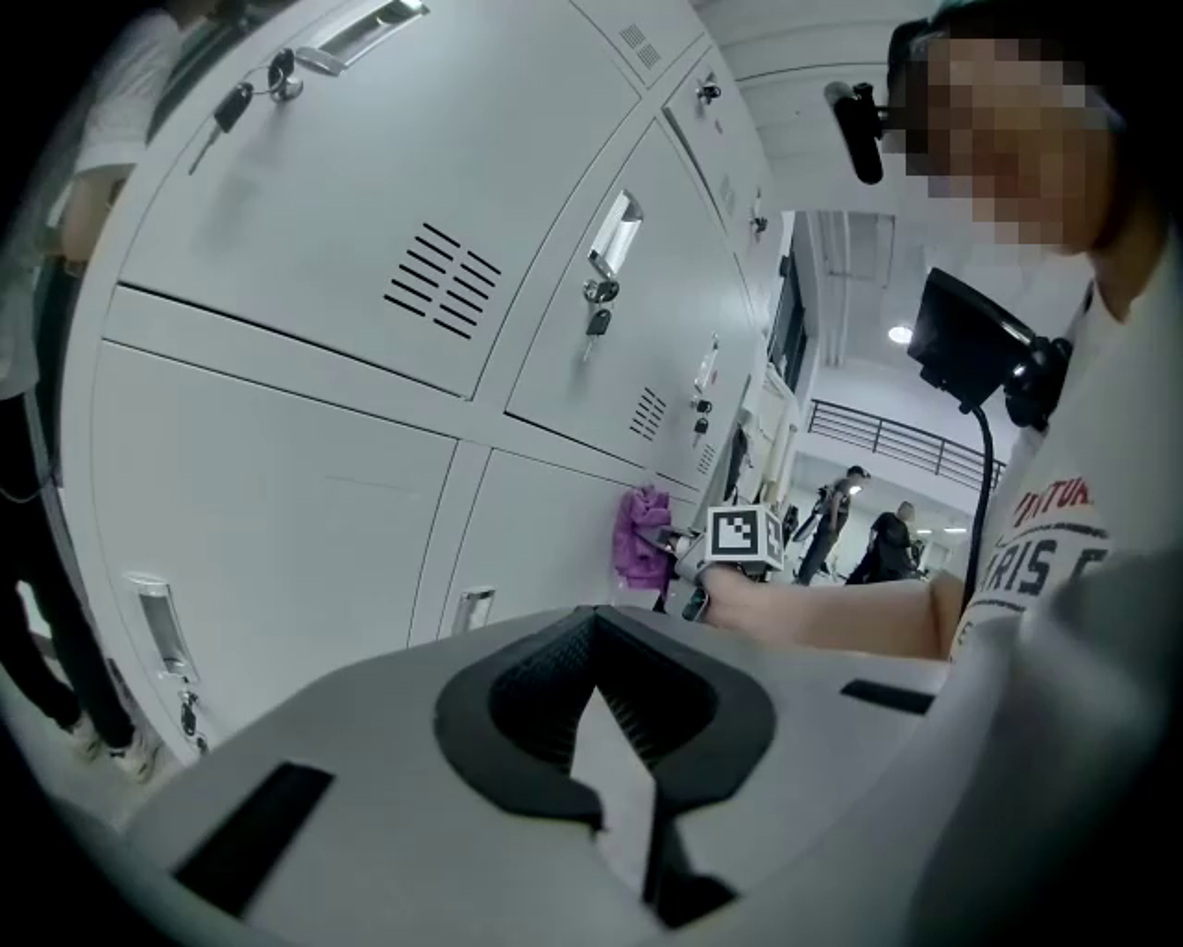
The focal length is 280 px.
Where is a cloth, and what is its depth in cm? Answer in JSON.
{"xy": [642, 566], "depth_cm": 39.8}
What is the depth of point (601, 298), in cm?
22.7
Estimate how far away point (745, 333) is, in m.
0.569
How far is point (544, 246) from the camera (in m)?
0.195
